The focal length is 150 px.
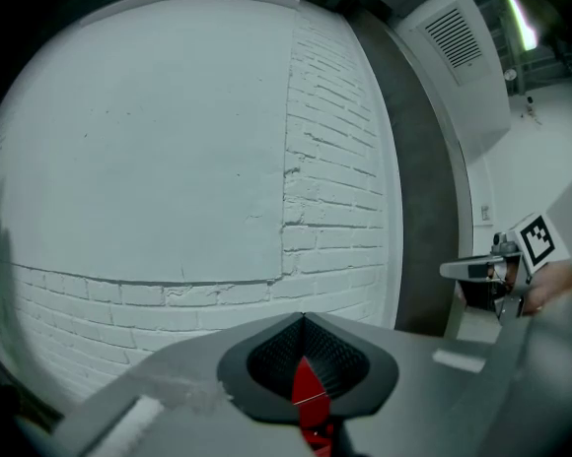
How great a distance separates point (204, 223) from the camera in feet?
0.963

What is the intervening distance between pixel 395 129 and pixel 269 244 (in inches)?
26.54

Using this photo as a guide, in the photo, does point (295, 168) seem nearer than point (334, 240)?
Yes

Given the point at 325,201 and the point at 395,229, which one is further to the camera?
the point at 395,229

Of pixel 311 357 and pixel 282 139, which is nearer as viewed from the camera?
pixel 311 357

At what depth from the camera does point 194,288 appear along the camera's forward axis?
28.3cm

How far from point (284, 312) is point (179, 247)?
11.19 inches

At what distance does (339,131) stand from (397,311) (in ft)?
2.260

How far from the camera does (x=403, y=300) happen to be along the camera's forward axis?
41.8 centimetres

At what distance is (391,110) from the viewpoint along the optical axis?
18.22 inches

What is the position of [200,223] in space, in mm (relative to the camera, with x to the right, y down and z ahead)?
(-178, -12, 291)

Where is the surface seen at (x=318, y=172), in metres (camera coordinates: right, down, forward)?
(0.086, -0.153, 0.386)

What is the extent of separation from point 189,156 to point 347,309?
1.936 feet

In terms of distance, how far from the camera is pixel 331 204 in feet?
1.306

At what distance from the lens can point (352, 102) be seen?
453mm

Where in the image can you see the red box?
[309, 396]

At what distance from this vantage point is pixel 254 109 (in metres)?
0.333

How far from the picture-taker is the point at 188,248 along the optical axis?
0.281 metres
